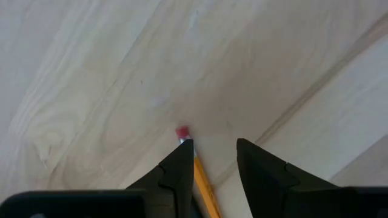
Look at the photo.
Shift the hand to face the orange pencil seen at (203, 182): how much over and up or down, in centimeters? Roughly is fine. -> 1 cm left, 3 cm down
